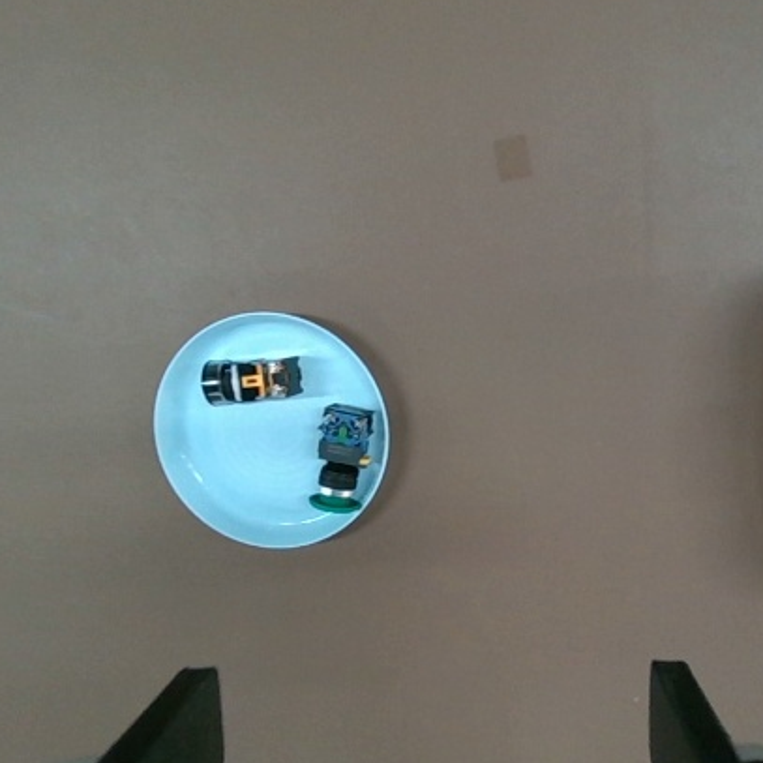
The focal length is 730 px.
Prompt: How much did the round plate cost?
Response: The photo doesn't show what the plate cost, so I can't tell.

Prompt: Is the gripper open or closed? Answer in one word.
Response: Open

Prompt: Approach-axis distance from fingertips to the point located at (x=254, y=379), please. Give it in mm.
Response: 372 millimeters

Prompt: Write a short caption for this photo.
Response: Two small electrical parts on a plate

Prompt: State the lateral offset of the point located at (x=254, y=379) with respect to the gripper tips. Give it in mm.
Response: 160 millimeters to the left

